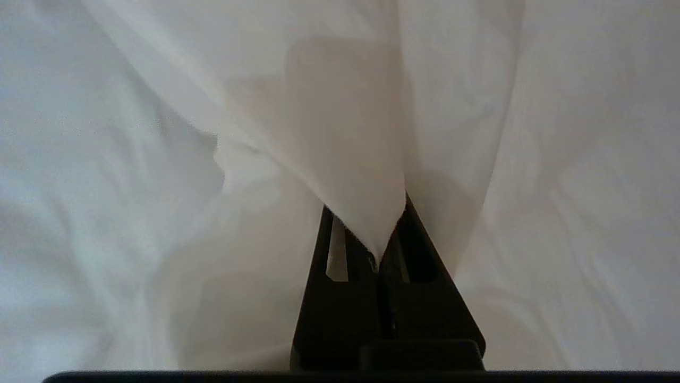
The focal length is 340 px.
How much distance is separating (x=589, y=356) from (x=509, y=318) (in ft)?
0.32

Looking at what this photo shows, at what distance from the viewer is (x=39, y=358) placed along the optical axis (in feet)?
0.74

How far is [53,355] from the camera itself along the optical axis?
226 mm

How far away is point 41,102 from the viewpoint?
0.740ft

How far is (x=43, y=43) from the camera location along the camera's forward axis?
231 millimetres

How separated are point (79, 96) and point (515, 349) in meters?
0.40

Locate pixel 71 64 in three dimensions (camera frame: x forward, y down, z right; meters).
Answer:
(0.235, -0.088, -0.185)

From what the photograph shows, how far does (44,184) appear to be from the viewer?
0.22m

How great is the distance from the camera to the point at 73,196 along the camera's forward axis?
0.23 metres

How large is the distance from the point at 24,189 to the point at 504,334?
38.0 centimetres

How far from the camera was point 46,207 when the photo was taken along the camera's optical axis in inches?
8.68

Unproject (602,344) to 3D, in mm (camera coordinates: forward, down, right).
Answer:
(321, 143, 247)

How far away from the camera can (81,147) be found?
23.1 centimetres

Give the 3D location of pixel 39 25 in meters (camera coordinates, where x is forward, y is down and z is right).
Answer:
(0.232, -0.114, -0.205)

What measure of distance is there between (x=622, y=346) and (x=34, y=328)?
0.49 meters

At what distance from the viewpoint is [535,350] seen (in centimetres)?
31.6
